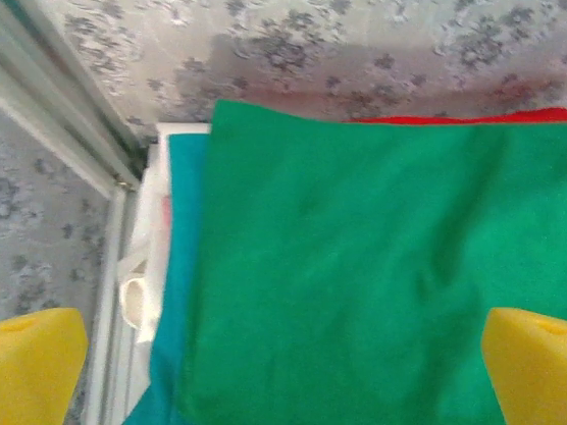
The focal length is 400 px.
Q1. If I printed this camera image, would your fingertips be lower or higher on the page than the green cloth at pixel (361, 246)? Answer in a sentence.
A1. In the camera image, the fingertips appear lower than the green cloth at pixel (361, 246).

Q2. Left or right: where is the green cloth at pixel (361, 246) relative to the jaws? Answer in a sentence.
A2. To reach the green cloth, the hand has to go right.

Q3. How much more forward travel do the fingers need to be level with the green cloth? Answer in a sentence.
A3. Looking down the gripper's axis, the fingertips are behind the green cloth by 9.7cm.

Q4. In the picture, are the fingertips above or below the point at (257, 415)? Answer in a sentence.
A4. In the picture, the fingertips are above the point at (257, 415).

